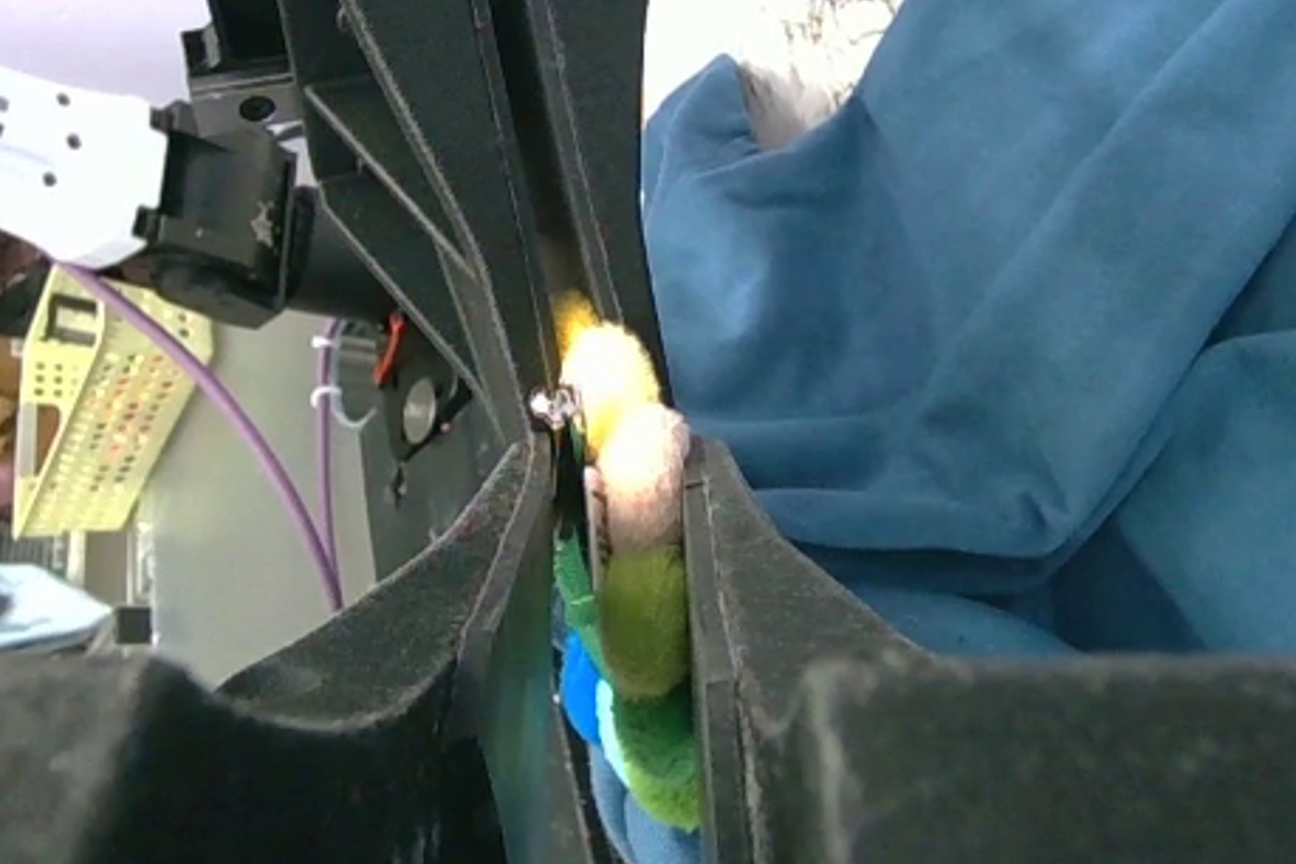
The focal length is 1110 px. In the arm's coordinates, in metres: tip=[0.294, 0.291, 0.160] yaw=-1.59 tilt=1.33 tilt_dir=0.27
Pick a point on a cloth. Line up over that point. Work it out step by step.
Cloth: pixel (1156, 289)
Spot straight below the gripper: (1162, 541)
Gap right in the picture ≈ 0.017 m
Gap up in the picture ≈ 0.048 m
Picture right, in the arm's axes = (cos(yaw), sin(yaw)) = (cos(-1.59), sin(-1.59)) = (-0.019, -1.000)
Picture up, in the arm's axes = (-sin(yaw), cos(yaw)) = (1.000, -0.019)
Move = gap right × picture right + gap up × picture up = 0.017 × (-0.019, -1.000) + 0.048 × (1.000, -0.019) = (0.048, -0.018) m
Target = tip + move = (0.294, 0.291) + (0.048, -0.018) = (0.342, 0.273) m
Distance to move = √(0.048² + (-0.018)²) = 0.051 m
Lined up to begin with (within 0.02 m)? 0.051 ≥ 0.02, so no
